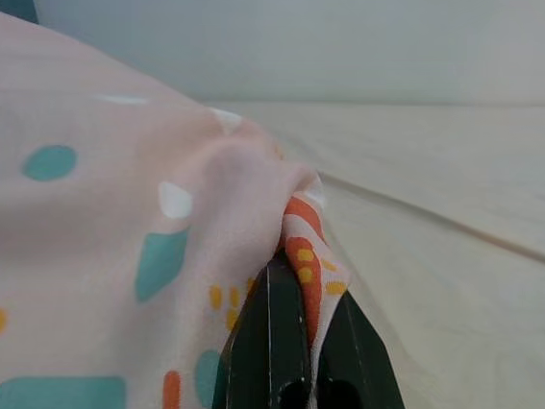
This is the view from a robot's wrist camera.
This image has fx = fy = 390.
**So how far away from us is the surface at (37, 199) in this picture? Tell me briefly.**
Roughly 0.09 m from the viewpoint.

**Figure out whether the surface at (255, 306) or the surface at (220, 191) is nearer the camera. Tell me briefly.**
The surface at (255, 306) sits closer.

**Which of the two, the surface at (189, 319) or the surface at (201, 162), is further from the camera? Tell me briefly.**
I think the surface at (201, 162).

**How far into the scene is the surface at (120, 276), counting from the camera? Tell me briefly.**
Its depth is about 0.09 m.

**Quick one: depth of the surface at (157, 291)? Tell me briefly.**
Close to 0.09 m.

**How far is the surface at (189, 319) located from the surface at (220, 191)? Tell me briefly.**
Best guess: 0.04 m.

